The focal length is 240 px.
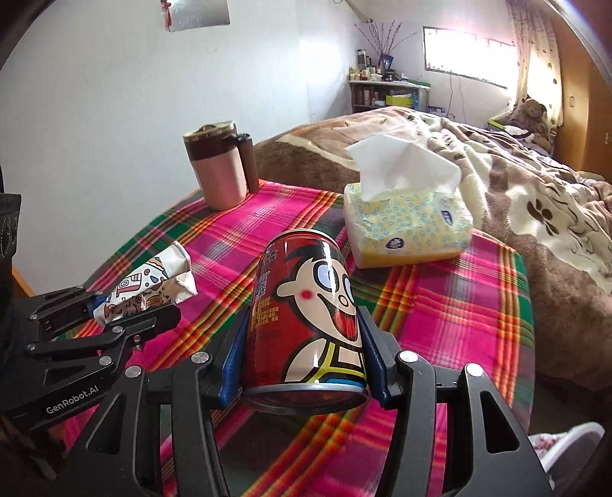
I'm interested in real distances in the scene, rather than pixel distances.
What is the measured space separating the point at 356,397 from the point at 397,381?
0.02 meters

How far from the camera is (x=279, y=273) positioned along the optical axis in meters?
0.10

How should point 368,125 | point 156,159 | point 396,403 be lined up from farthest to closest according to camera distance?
point 156,159 > point 368,125 > point 396,403

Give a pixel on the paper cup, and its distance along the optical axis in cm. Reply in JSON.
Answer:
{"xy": [161, 279], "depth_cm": 14.3}

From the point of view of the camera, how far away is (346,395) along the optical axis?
7.2 centimetres

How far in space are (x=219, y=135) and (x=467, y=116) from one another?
2466 mm

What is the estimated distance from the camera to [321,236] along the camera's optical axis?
12.4cm

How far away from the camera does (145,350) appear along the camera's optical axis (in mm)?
191

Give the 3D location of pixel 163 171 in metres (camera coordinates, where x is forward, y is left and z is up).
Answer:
(1.022, 0.708, 0.428)

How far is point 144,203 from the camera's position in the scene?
100.4 cm

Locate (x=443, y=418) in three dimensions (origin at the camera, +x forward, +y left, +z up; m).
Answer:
(0.120, -0.107, -0.123)

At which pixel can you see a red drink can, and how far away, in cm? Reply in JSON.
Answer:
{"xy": [306, 291], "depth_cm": 9.2}

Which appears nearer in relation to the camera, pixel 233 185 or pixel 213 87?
pixel 233 185

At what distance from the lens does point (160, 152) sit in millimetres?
959

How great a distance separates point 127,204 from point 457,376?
1300mm

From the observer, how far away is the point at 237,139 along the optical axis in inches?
12.22

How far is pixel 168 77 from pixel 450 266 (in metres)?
1.33

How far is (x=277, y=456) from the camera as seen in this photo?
12.2 centimetres

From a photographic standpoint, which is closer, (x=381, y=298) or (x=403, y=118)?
(x=381, y=298)
